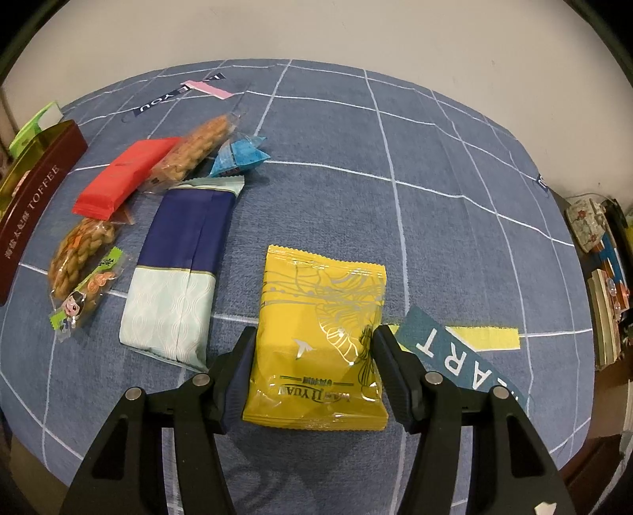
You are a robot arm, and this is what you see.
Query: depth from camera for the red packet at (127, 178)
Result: ~131mm
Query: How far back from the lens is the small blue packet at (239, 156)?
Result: ~148mm
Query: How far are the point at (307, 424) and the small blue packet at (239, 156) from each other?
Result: ~164mm
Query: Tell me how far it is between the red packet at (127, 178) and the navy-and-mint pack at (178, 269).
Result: ~95mm
